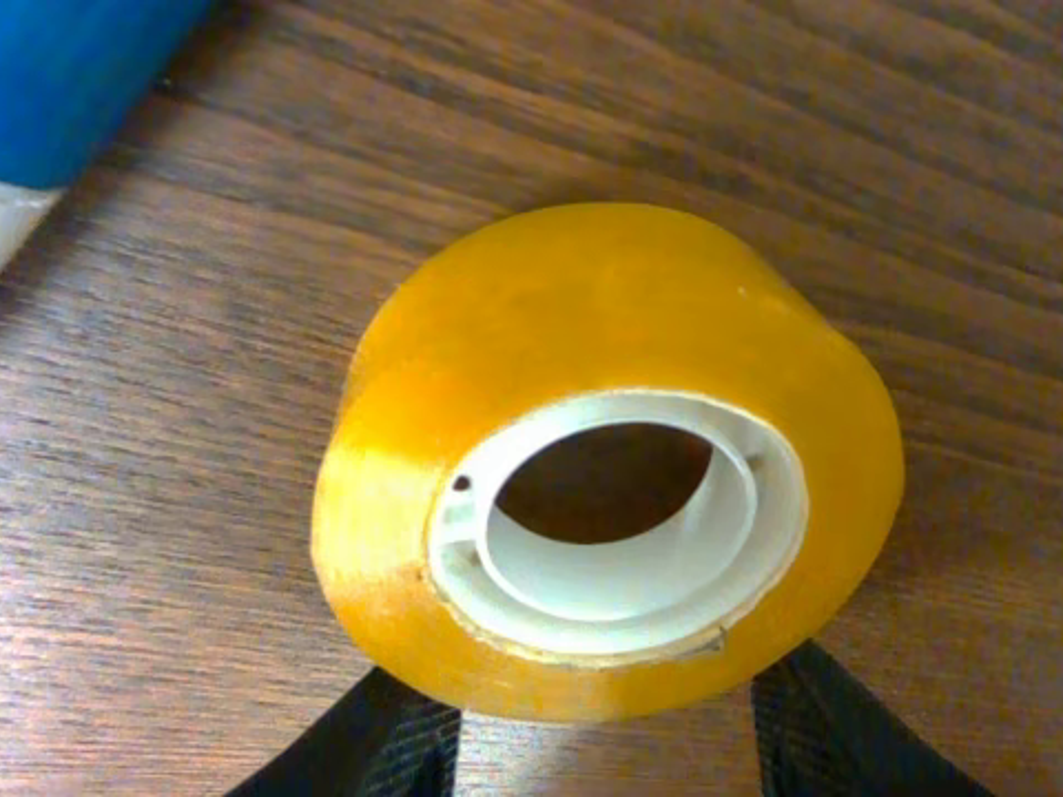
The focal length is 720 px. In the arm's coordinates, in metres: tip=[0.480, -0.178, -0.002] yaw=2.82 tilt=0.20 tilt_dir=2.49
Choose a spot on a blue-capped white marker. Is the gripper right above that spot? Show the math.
Blue-capped white marker: pixel (29, 69)
Spot straight below the gripper: (600, 621)
Gap right in the image: about -0.040 m
Gap up in the image: about 0.072 m
Image right, in the arm's axes = (cos(yaw), sin(yaw)) = (cos(2.82), sin(2.82)) = (-0.949, 0.316)
Image up, in the arm's axes = (-sin(yaw), cos(yaw)) = (-0.316, -0.949)
Move = gap right * image right + gap up * image up = -0.040 * (-0.949, 0.316) + 0.072 * (-0.316, -0.949) = (0.015, -0.081) m
Target = tip + move = (0.480, -0.178) + (0.015, -0.081) = (0.495, -0.259) m
Length of the move = sqrt(0.015^2 + (-0.081)^2) = 0.082 m
Lined up (within 0.02 m)? 0.082 >= 0.02, so no
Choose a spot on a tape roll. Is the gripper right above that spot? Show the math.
Tape roll: pixel (596, 317)
Spot straight below the gripper: (600, 621)
Gap right in the image: about -0.003 m
Gap up in the image: about 0.054 m
Image right, in the arm's axes = (cos(yaw), sin(yaw)) = (cos(2.82), sin(2.82)) = (-0.949, 0.316)
Image up, in the arm's axes = (-sin(yaw), cos(yaw)) = (-0.316, -0.949)
Move = gap right * image right + gap up * image up = -0.003 * (-0.949, 0.316) + 0.054 * (-0.316, -0.949) = (-0.014, -0.052) m
Target = tip + move = (0.480, -0.178) + (-0.014, -0.052) = (0.466, -0.230) m
Length of the move = sqrt((-0.014)^2 + (-0.052)^2) = 0.054 m
Lined up (within 0.02 m)? 0.054 >= 0.02, so no
